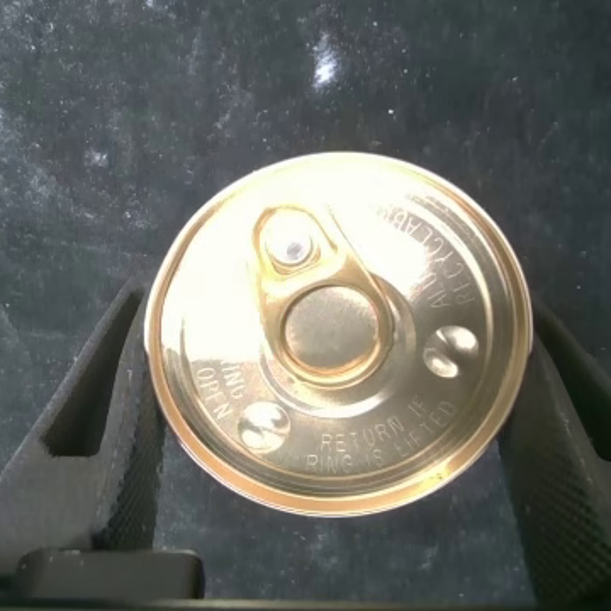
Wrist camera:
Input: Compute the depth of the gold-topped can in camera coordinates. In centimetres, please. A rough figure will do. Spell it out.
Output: ten centimetres
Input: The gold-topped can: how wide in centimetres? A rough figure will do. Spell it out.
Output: seven centimetres
